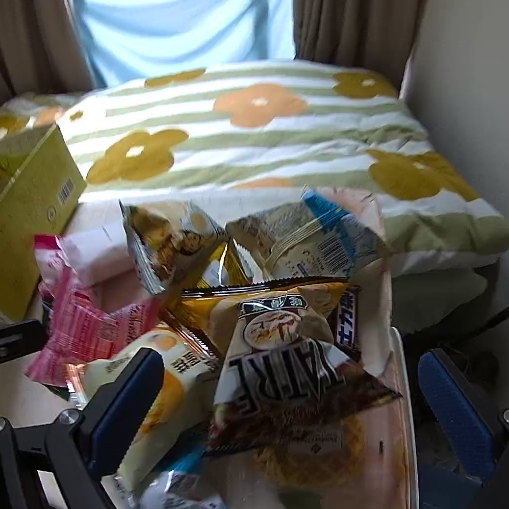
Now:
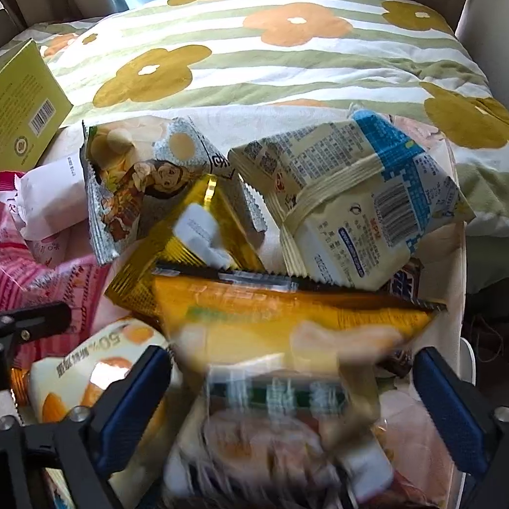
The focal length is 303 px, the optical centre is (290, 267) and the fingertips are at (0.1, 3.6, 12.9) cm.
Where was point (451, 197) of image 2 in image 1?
[371, 240]
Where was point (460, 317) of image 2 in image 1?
[387, 314]
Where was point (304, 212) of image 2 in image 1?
[276, 257]
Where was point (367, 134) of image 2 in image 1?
[310, 207]
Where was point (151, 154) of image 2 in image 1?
[181, 226]
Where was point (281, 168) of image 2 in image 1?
[261, 233]
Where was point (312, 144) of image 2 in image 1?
[278, 216]
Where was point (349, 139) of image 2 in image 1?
[300, 211]
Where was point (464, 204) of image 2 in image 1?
[382, 243]
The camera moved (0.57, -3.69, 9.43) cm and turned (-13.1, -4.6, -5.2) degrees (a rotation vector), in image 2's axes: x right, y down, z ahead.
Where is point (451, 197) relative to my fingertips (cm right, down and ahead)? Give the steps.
Match in image 1: (371, 240)
Lens distortion: too large to triangulate
Depth by eye ≈ 15.6 cm
Right of the camera ≈ 9.4 cm
Down from the camera ≈ -4.1 cm
From the fingertips = (right, down, depth) − fingertips = (9.4, -4.1, 15.6) − (0.1, 3.6, 12.9) = (9.3, -7.7, 2.7) cm
Would closing now pinch that exact spot? no
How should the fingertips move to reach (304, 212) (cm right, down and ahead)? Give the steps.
Match in image 1: (276, 257)
Lens distortion: small
With the camera's turn undone = (276, 257) rotated by (13.1, 4.6, 5.2) degrees = (305, 186)
Shift in y = 186 − 212 = -26 px
Pixels from centre = 186 − 267 = -81 px
Depth = (focal length × move down − pixels from centre × move ahead) / shift = (303 × (-3.69) − (-81) × 9.43) / (-26) = (-1118.07 − (-763.83)) / (-26) = -354.24 / (-26) = 13.6 cm
Right of the camera = (x − centre x) × depth / focal length = (304 − 290) × 13.6 / 303 = 0.6 cm
Down from the camera = (y − centre y) × depth / focal length = (212 − 267) × 13.6 / 303 = -2.5 cm
From the fingertips = (right, down, depth) − fingertips = (0.6, -2.5, 13.6) − (0.1, 3.6, 12.9) = (0.5, -6.1, 0.7) cm
Would closing now pinch that exact spot? no
